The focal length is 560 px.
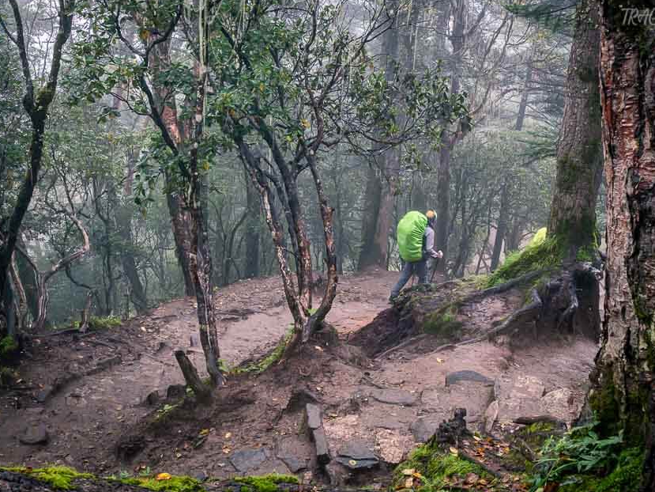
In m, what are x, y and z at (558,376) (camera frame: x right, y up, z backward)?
(2.89, -1.64, -6.93)

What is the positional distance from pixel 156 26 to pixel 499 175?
15537 millimetres

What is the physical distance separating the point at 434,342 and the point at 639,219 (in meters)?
5.99

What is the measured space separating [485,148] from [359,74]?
42.9 ft

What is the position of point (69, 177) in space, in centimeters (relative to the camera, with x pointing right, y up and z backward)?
(-801, 213, -1766)

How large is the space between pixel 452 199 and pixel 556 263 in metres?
13.5

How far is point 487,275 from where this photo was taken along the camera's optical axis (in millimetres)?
9600

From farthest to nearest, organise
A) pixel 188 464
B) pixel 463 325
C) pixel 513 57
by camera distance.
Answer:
pixel 513 57 → pixel 463 325 → pixel 188 464

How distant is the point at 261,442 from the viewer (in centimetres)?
575

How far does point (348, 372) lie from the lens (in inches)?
273

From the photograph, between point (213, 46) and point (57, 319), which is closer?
point (213, 46)

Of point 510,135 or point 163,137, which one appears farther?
point 510,135

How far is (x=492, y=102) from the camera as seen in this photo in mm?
19032

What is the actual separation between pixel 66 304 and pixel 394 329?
15.4 metres

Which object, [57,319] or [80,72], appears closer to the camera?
[80,72]

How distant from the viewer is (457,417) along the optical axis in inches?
185

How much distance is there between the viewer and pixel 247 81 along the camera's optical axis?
6697 mm

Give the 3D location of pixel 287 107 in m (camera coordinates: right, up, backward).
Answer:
(-0.55, 1.89, -7.65)

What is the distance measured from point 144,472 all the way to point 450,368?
12.2 feet

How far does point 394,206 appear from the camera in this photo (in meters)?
21.3

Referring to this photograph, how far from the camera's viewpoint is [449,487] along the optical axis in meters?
3.69

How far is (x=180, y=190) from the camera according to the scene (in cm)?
656

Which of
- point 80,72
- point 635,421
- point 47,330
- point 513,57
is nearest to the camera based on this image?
point 635,421
